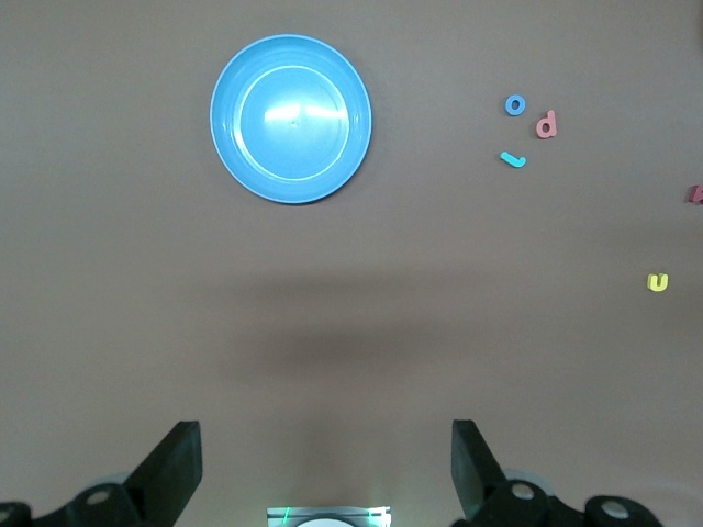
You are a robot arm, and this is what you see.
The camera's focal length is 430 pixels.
point (457, 471) camera range (inches) = 5.6
point (176, 180) z distance from camera (inches) = 21.9
greater camera distance (point (263, 503), point (578, 36)) = point (263, 503)
Euclidean point (263, 503)–point (457, 471) (inches) = 24.6
which farther point (366, 426) or point (173, 157) = point (366, 426)
real distance point (176, 180) to point (643, 192) (inches) = 24.4
